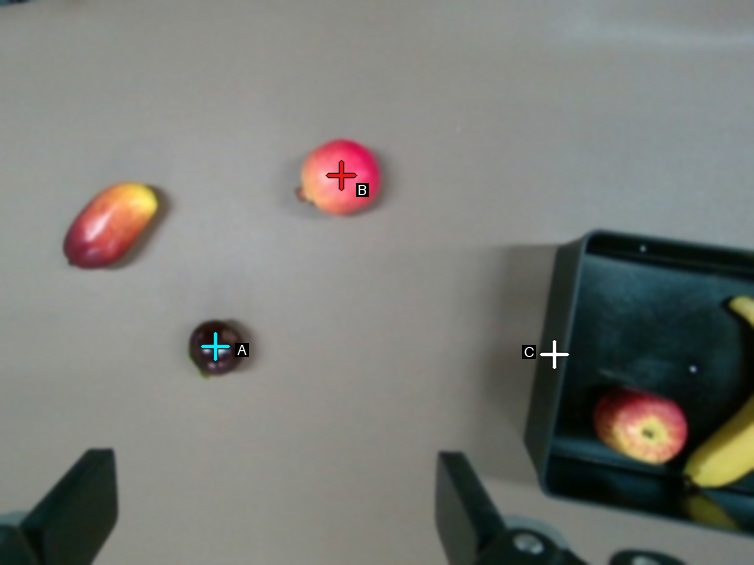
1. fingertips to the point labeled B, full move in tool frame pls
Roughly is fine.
Shift 4 cm to the right, 12 cm up and 38 cm forward.
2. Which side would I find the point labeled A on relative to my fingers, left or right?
I'm going with left.
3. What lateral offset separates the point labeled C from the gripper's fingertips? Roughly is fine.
Close to 24 cm to the right.
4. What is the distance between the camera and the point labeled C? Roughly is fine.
It's roughly 51 cm from the lens.
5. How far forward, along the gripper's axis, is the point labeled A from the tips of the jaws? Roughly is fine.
Approximately 40 cm.
